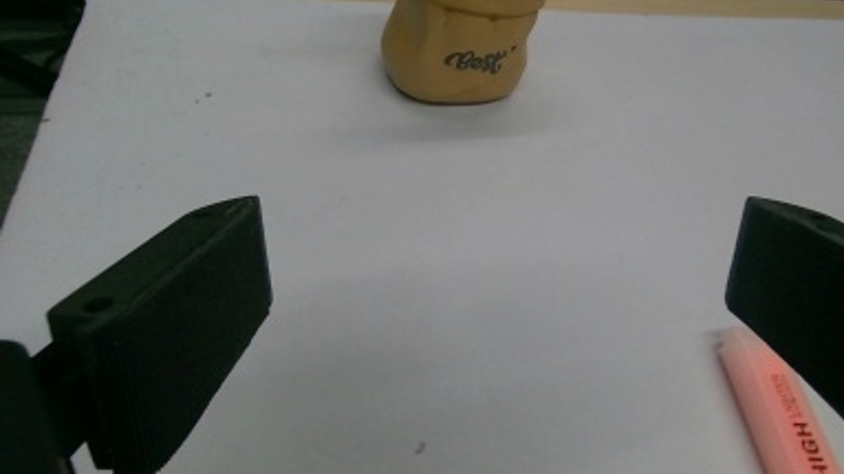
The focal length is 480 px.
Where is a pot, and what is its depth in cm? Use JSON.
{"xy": [470, 20], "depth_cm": 23.6}
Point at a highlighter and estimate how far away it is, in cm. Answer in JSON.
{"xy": [778, 408], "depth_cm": 18.3}
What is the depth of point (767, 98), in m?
0.360
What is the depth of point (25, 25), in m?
1.218
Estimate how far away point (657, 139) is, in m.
0.298
